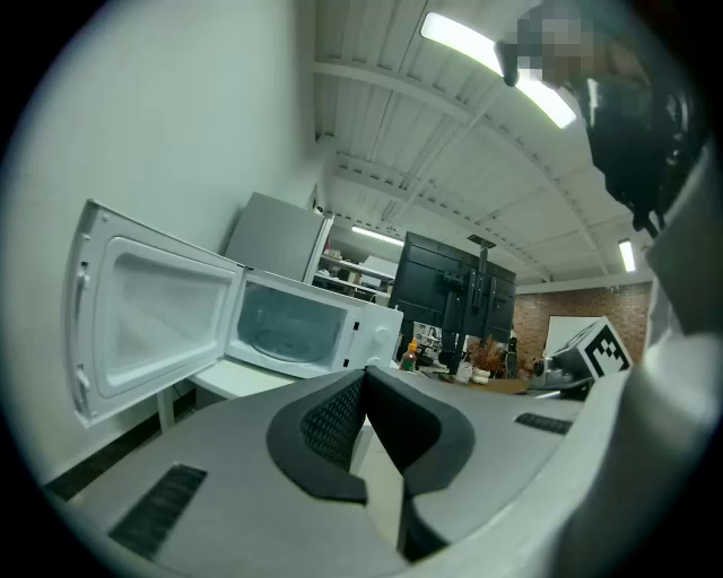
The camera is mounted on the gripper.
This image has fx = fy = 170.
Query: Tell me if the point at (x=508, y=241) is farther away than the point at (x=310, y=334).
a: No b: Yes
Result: b
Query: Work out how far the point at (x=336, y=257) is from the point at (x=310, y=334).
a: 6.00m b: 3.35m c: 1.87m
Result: b
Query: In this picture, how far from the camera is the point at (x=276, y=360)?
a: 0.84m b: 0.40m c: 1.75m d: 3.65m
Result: b
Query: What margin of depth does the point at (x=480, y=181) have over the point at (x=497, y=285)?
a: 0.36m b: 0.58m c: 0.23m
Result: b
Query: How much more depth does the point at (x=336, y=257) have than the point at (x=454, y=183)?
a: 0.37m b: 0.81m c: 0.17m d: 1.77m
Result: d
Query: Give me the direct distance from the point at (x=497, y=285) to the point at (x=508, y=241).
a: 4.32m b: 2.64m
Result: b
